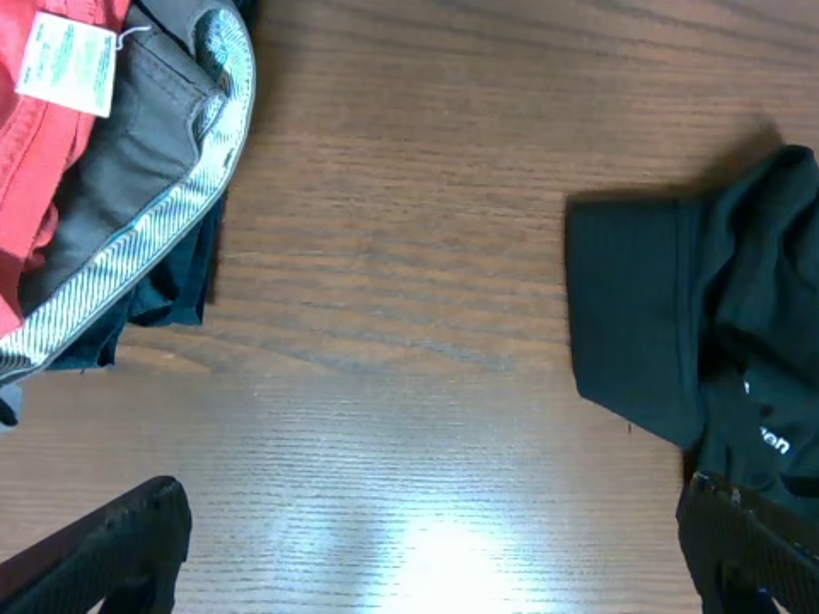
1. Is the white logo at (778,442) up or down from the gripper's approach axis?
down
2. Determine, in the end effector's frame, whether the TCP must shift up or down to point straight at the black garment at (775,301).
down
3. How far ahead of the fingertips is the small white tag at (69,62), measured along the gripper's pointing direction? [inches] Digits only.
6.4
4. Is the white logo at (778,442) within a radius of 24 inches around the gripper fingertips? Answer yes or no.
Yes
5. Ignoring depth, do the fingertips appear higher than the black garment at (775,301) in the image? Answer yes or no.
No
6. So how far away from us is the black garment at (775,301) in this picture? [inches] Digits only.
12.4
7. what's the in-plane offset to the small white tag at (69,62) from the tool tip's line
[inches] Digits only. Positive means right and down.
[-5.6, -2.5]
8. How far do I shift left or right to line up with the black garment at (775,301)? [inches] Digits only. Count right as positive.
7.6
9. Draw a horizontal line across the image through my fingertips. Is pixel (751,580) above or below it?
Below
